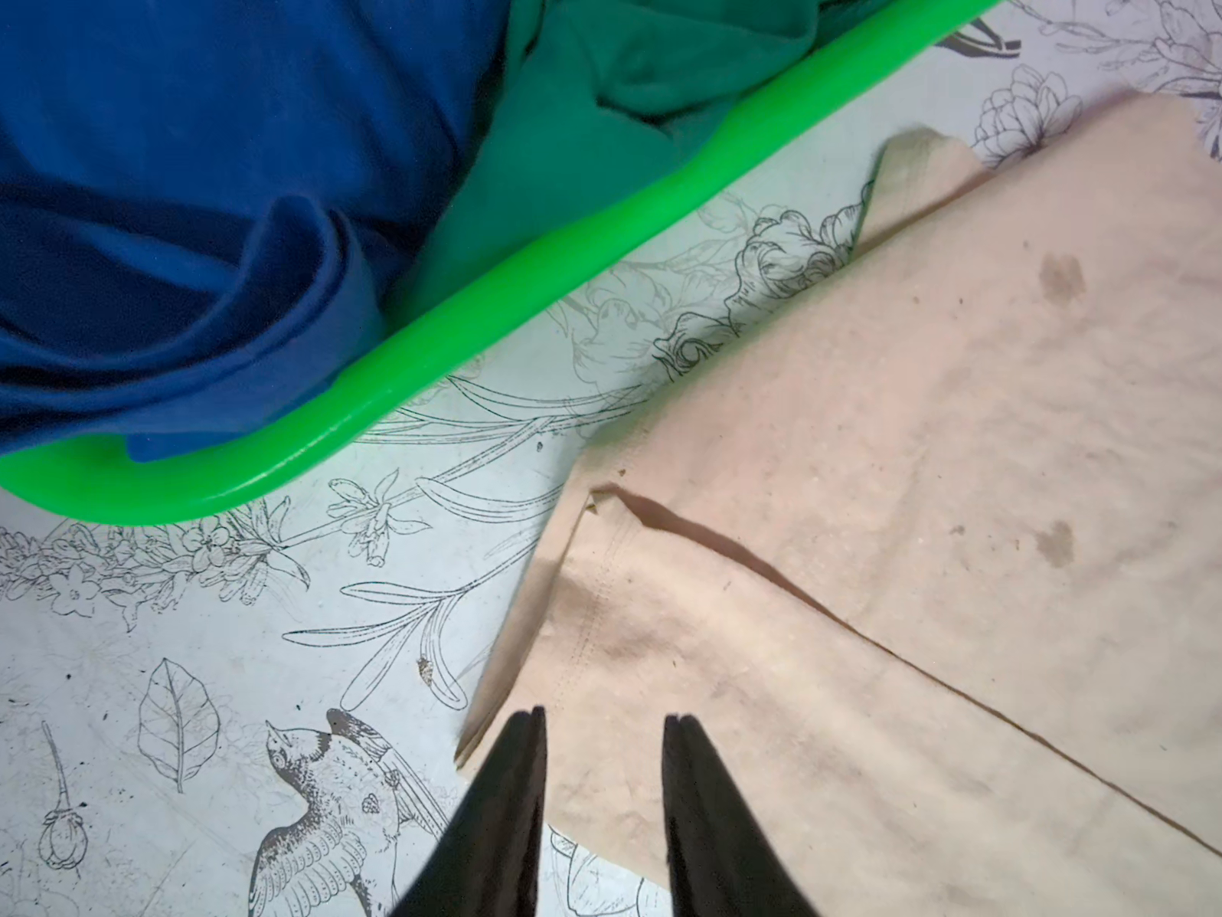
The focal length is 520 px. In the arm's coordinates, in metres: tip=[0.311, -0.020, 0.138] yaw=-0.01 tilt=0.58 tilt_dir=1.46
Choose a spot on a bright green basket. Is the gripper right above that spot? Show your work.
Bright green basket: at (372, 381)
Spot straight below the gripper: (587, 612)
Error right in the image ≈ -0.058 m
Error up in the image ≈ 0.070 m
Image right, in the arm's axes = (cos(yaw), sin(yaw)) = (cos(-0.01), sin(-0.01)) = (1.000, -0.010)
Image up, in the arm's axes = (-sin(yaw), cos(yaw)) = (0.010, 1.000)
Move = error right * image right + error up * image up = -0.058 * (1.000, -0.010) + 0.070 * (0.010, 1.000) = (-0.057, 0.071) m
Goal = tip + move = (0.311, -0.020) + (-0.057, 0.071) = (0.254, 0.051) m
Distance to move = sqrt((-0.057)^2 + 0.071^2) = 0.091 m
Lined up (within 0.02 m)? 0.091 >= 0.02, so no
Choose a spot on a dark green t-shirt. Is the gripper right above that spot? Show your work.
Dark green t-shirt: at (612, 79)
Spot straight below the gripper: (587, 612)
Error right in the image ≈ 0.002 m
Error up in the image ≈ 0.136 m
Image right, in the arm's axes = (cos(yaw), sin(yaw)) = (cos(-0.01), sin(-0.01)) = (1.000, -0.010)
Image up, in the arm's axes = (-sin(yaw), cos(yaw)) = (0.010, 1.000)
Move = error right * image right + error up * image up = 0.002 * (1.000, -0.010) + 0.136 * (0.010, 1.000) = (0.003, 0.136) m
Goal = tip + move = (0.311, -0.020) + (0.003, 0.136) = (0.314, 0.116) m
Distance to move = sqrt(0.003^2 + 0.136^2) = 0.136 m
Lined up (within 0.02 m)? 0.136 >= 0.02, so no
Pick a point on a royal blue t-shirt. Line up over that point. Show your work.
Royal blue t-shirt: at (133, 200)
Spot straight below the gripper: (587, 612)
Error right in the image ≈ -0.108 m
Error up in the image ≈ 0.106 m
Image right, in the arm's axes = (cos(yaw), sin(yaw)) = (cos(-0.01), sin(-0.01)) = (1.000, -0.010)
Image up, in the arm's axes = (-sin(yaw), cos(yaw)) = (0.010, 1.000)
Move = error right * image right + error up * image up = -0.108 * (1.000, -0.010) + 0.106 * (0.010, 1.000) = (-0.107, 0.107) m
Goal = tip + move = (0.311, -0.020) + (-0.107, 0.107) = (0.204, 0.087) m
Distance to move = sqrt((-0.107)^2 + 0.107^2) = 0.151 m
Lined up before moving (within 0.02 m)? 0.151 >= 0.02, so no
